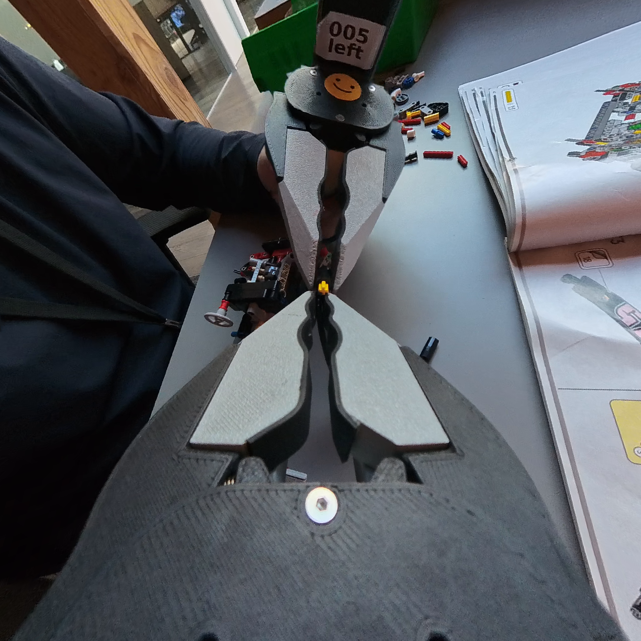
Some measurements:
the point at (x=574, y=72) depth (from camera) (centimeters): 26.4
extra camera distance the point at (x=164, y=296) compared to the point at (x=115, y=325) (centimeters): 5.5
range to the point at (x=494, y=77) (centimeters): 31.1
deeper of the point at (x=627, y=71) and the point at (x=489, y=437): point at (x=627, y=71)
the point at (x=42, y=556) camera depth (centimeters): 28.5
